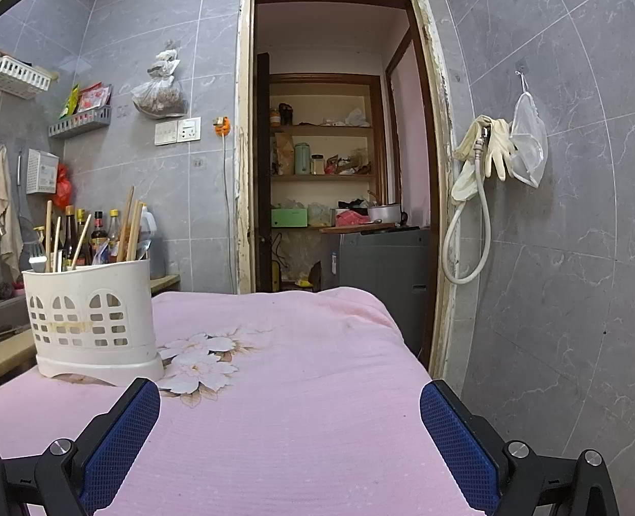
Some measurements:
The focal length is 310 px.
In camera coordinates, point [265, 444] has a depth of 0.198 metres.
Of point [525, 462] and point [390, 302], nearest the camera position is point [525, 462].
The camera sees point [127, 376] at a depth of 0.265 metres.
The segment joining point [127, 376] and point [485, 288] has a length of 1.088 metres.
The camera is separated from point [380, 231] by 1.423 metres.
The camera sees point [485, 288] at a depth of 1.004 metres.
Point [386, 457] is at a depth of 0.183 metres.
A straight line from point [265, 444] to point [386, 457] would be 0.089 metres long.
